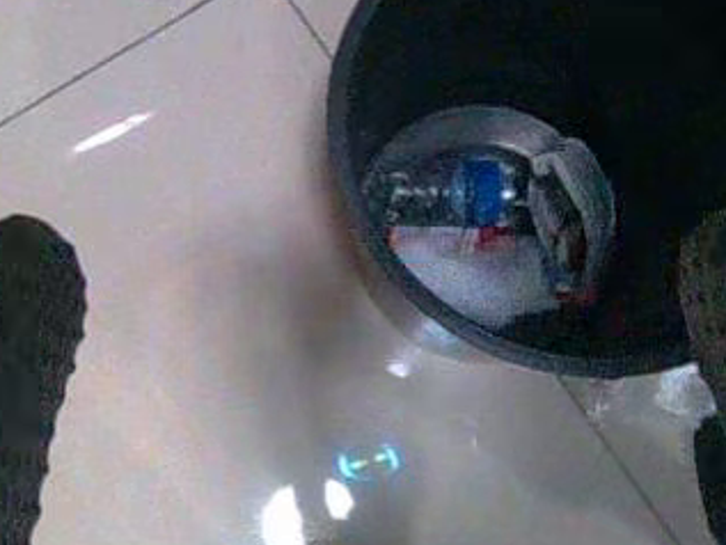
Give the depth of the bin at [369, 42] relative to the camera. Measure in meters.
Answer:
0.476
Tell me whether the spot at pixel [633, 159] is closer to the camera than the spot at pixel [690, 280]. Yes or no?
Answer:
No
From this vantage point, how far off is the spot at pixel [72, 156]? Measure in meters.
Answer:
0.689
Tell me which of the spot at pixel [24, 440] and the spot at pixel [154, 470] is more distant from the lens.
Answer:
spot at pixel [154, 470]
